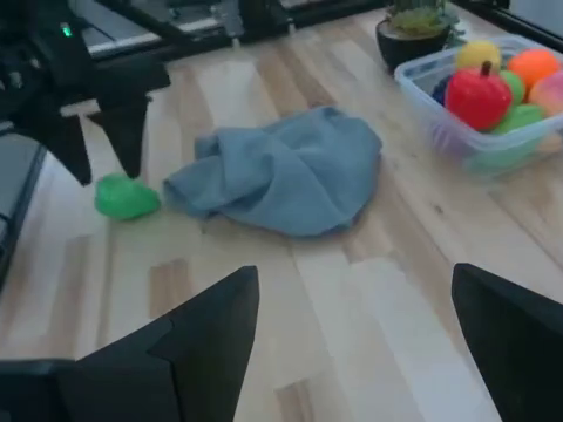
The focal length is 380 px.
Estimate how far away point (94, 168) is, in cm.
48.8
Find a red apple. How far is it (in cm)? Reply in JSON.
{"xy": [477, 96], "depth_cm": 33.2}
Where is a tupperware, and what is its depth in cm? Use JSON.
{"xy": [507, 100], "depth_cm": 33.6}
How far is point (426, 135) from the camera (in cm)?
44.8
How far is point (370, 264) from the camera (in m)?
0.332
